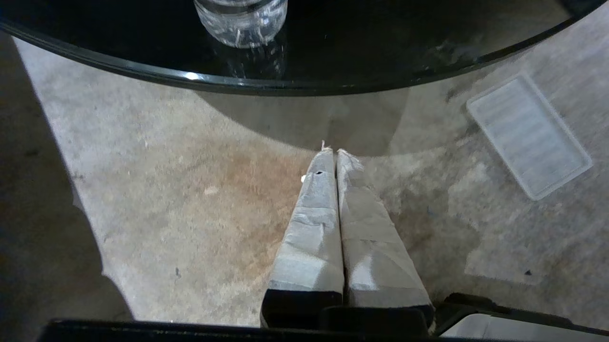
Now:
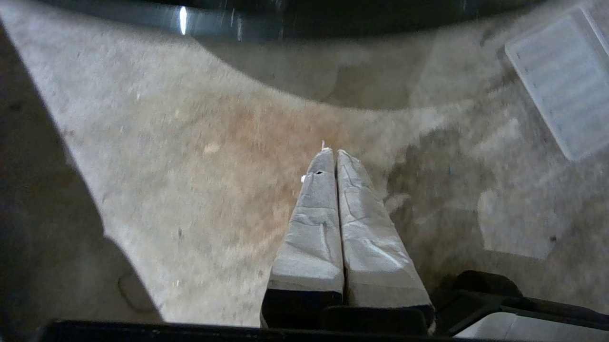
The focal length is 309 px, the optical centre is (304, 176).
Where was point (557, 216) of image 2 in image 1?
[529, 251]
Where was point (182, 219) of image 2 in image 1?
[180, 257]
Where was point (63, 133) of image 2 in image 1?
[74, 176]
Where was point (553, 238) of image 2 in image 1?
[528, 273]
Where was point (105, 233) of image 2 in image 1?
[104, 272]
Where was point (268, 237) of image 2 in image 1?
[261, 274]
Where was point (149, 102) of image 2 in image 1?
[156, 149]
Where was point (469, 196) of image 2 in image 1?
[448, 233]
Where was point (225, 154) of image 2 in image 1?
[223, 196]
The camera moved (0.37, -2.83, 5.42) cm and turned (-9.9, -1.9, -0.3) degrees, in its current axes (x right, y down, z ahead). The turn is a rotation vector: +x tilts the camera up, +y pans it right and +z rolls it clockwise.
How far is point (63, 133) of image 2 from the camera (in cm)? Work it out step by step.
Match in image 1: (74, 176)
Lens distortion: small
Corrected for the turn = (74, 176) rotated by (9.9, 1.9, 0.3) degrees = (86, 122)
Disparity in x = 86 − 63 = 23 px
Pixels from centre = 86 − 304 = -218 px
Depth = (focal length × move right − pixels from centre × move ahead) / disparity = (309 × 0.37 − (-218) × 5.42) / 23 = (114.33 − (-1181.56)) / 23 = 1295.89 / 23 = 56.3 cm
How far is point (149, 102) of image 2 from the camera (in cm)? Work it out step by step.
Match in image 1: (156, 149)
Lens distortion: small
Corrected for the turn = (156, 149) rotated by (9.9, 1.9, 0.3) degrees = (164, 94)
Disparity in x = 164 − 149 = 15 px
Pixels from centre = 164 − 304 = -140 px
Depth = (focal length × move right − pixels from centre × move ahead) / disparity = (309 × 0.37 − (-140) × 5.42) / 15 = (114.33 − (-758.8)) / 15 = 873.13 / 15 = 58.2 cm
